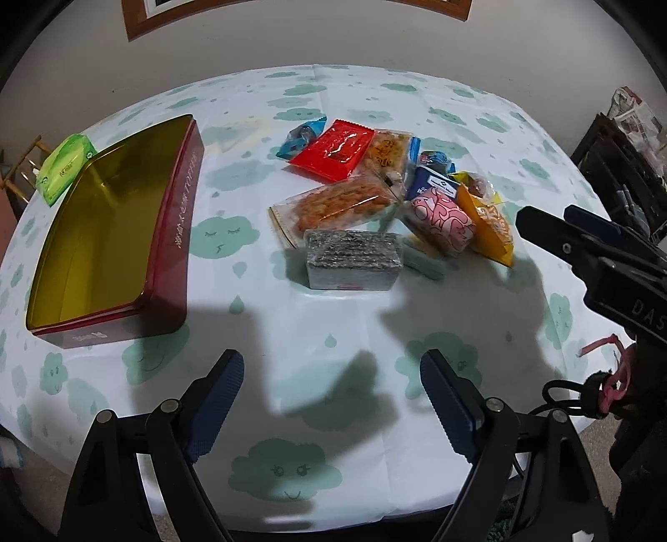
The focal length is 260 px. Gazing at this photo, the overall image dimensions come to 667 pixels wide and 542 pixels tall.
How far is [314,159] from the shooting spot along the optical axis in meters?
0.222

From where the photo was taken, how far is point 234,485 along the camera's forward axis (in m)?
0.116

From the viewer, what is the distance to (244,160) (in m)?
0.240

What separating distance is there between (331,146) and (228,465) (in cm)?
28.0

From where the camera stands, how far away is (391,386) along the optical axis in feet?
0.493

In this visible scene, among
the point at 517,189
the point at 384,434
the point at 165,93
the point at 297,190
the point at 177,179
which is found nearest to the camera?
the point at 384,434

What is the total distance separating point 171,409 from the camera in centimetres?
6.4

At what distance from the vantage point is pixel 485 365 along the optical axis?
0.514ft

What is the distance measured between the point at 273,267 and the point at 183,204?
98 millimetres

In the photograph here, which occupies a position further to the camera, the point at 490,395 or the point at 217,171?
the point at 217,171

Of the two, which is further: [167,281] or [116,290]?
[116,290]

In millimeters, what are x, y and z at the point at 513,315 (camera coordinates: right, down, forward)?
(151, 27, 175)

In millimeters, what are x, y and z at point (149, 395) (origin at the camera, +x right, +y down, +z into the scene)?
(-130, 80, 135)

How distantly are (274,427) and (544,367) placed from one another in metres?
0.217

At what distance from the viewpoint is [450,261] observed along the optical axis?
0.194m

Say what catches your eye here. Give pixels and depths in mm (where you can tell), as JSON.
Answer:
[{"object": "green tissue pack", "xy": [65, 167]}, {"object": "pink pack", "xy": [443, 218], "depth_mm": 163}, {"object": "grey seaweed pack", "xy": [352, 259], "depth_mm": 150}, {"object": "red pack", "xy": [333, 149], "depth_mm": 229}, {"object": "open maroon tin", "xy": [104, 233]}]

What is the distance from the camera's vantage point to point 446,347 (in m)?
0.162
